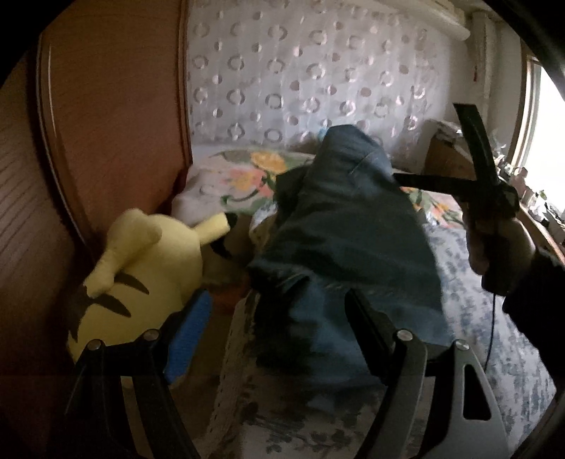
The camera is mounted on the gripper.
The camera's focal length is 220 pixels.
Of the two, the yellow plush toy located at [148, 275] and the spot at [211, 88], which one is farther back? Answer: The spot at [211, 88].
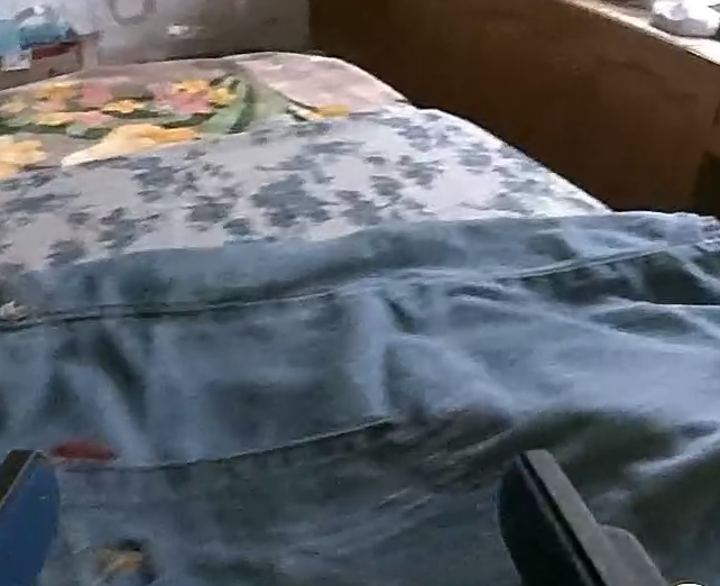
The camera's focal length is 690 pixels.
Of the two, the jeans located at [296, 388] and the bed located at [184, 198], which one is farther back? Answer: The bed.
